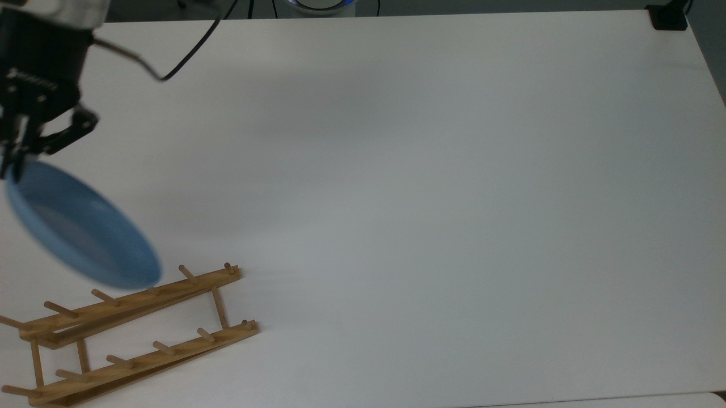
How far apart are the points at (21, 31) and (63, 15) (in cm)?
4.1
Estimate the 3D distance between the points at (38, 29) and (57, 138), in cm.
11.3
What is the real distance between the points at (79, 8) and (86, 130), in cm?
12.4
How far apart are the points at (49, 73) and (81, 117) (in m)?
0.059
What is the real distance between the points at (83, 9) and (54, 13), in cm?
2.3
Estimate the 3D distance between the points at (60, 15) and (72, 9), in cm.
1.1
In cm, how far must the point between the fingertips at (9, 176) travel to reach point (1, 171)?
1.6
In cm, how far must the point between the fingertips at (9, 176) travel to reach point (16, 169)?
2.0
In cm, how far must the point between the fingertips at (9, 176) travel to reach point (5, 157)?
2.9
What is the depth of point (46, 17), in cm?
44.9
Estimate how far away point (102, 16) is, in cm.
47.8
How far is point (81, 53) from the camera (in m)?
0.484
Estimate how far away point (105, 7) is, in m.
0.476
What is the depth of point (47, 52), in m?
0.457
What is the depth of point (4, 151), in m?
0.508
